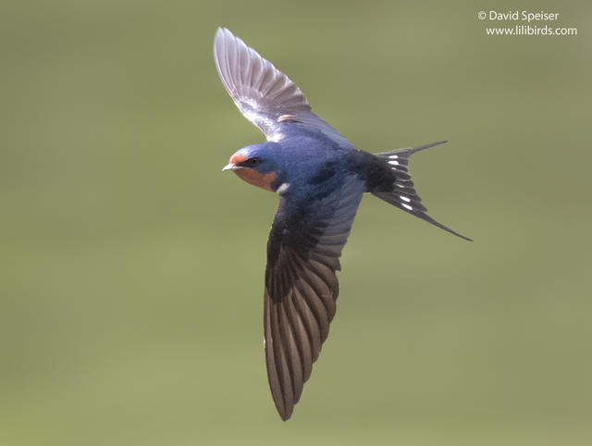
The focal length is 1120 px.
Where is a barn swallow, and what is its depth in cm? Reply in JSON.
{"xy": [302, 205], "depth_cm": 71.4}
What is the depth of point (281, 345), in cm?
71.3
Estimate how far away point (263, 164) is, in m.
0.696
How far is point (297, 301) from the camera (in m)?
0.735
